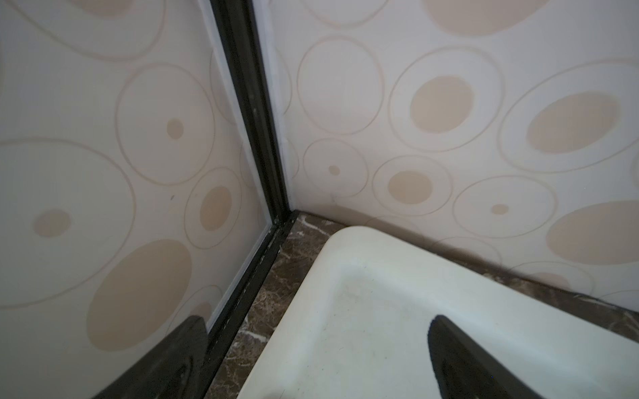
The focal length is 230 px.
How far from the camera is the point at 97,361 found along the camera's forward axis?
7.90 inches

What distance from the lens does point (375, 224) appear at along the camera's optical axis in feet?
1.296

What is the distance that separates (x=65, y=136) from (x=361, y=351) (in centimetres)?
33.2

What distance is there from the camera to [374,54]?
229 millimetres

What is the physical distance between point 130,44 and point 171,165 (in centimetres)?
9.5

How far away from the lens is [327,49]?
0.240m

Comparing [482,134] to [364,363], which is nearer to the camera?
[482,134]

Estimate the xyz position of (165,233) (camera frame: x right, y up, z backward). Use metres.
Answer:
(-0.161, -0.033, -0.236)

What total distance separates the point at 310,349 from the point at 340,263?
0.106 metres

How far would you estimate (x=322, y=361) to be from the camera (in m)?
0.274

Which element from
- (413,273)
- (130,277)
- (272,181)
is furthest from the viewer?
(272,181)

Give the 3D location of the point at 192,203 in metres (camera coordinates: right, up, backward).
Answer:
(-0.146, -0.004, -0.260)

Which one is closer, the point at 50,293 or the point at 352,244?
the point at 50,293

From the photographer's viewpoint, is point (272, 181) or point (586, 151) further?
point (272, 181)

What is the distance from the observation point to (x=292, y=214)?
435 mm

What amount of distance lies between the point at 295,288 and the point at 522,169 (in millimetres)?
311

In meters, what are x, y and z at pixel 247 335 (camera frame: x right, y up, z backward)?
(-0.093, -0.164, -0.292)

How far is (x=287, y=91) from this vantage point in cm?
28.9

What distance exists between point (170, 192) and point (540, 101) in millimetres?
362

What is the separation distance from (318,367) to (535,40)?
363 millimetres

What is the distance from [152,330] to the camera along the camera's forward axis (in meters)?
0.248

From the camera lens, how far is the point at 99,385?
0.207m

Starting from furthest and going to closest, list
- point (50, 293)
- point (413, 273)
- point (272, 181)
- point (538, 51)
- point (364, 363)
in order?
point (272, 181) → point (413, 273) → point (364, 363) → point (538, 51) → point (50, 293)
